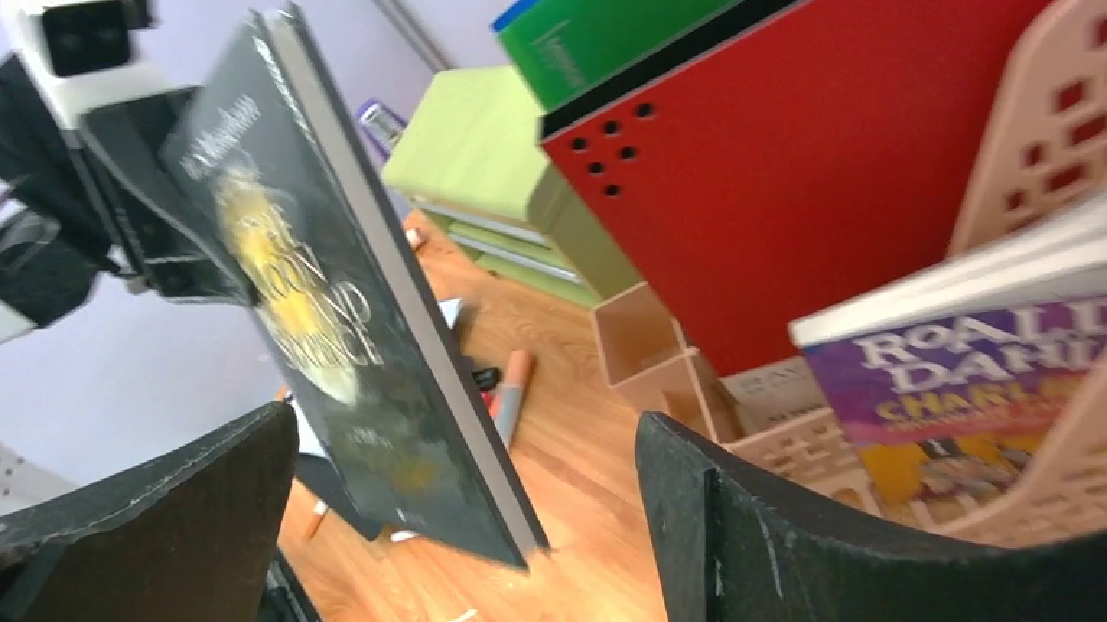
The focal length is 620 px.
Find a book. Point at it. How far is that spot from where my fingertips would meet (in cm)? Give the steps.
Where the fingertips would meet: at (463, 418), depth ≈ 14.9 cm
Book: at (263, 158), depth ≈ 22.5 cm
Forward = object depth - fingertip depth = 22.5 - 14.9 = 7.6 cm
Right of the fingertips ≈ -7.6 cm
Down from the fingertips ≈ -8.5 cm
Total distance = √(forward² + right² + down²) = √(7.6² + (-7.6)² + (-8.5)²) = 13.7 cm
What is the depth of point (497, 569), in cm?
54.7
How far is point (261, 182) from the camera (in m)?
0.235
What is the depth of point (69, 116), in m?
0.305
